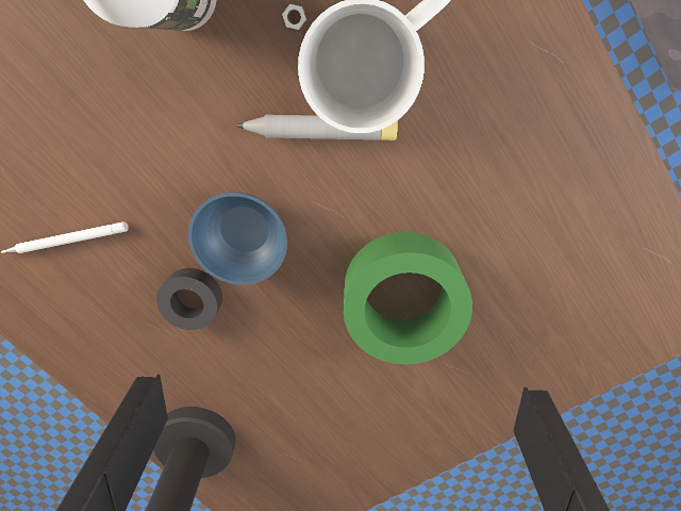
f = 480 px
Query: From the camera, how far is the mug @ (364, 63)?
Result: 38.2cm
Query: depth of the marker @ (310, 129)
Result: 39.0cm
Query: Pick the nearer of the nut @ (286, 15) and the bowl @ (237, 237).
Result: the nut
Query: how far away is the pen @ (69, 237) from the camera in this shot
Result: 44.6cm
